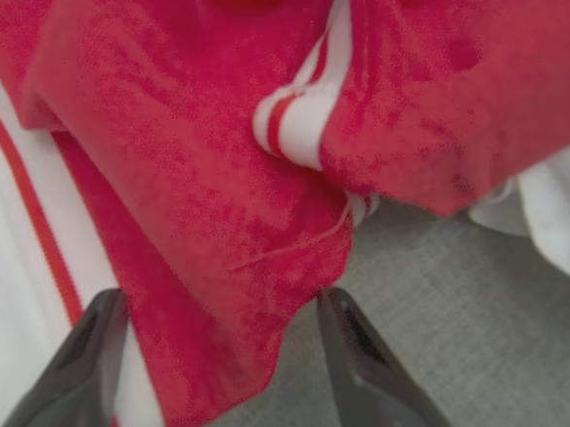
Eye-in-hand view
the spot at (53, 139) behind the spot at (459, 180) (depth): 2 centimetres
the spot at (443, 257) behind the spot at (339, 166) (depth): 3 centimetres
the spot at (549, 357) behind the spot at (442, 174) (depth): 3 centimetres
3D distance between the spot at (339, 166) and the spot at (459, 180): 2 centimetres
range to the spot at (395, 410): 7 centimetres
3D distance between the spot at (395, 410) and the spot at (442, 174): 4 centimetres
